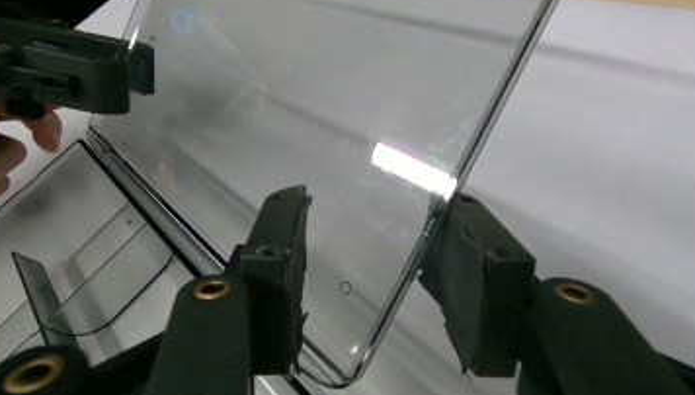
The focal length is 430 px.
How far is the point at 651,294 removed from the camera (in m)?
0.126

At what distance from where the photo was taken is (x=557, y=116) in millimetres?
171

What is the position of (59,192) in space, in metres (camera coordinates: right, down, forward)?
(-0.140, -0.002, 0.198)

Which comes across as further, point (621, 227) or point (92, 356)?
point (92, 356)

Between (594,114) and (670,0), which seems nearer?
(594,114)

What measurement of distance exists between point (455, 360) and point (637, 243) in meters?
0.067

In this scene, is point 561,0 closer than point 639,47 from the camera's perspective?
No

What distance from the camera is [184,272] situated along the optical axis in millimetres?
185

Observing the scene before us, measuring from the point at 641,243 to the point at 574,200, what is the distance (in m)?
0.023

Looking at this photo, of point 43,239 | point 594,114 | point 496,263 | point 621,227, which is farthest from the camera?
point 43,239

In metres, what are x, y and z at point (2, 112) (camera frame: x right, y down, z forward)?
(-0.174, -0.043, 0.203)

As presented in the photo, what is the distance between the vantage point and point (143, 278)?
192 millimetres

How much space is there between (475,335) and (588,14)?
0.607ft

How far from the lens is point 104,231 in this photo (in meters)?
0.221

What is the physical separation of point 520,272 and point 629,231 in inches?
3.59

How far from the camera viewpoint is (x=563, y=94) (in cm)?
17.6

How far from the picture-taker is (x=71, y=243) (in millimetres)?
214

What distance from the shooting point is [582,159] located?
0.516 ft

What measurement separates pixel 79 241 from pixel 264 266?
0.641ft

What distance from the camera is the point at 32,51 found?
165 millimetres

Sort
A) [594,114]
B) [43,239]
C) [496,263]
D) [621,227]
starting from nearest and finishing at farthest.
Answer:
[496,263], [621,227], [594,114], [43,239]

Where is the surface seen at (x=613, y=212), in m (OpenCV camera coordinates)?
(0.087, 0.005, 0.143)

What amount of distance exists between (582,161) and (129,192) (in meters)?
0.169
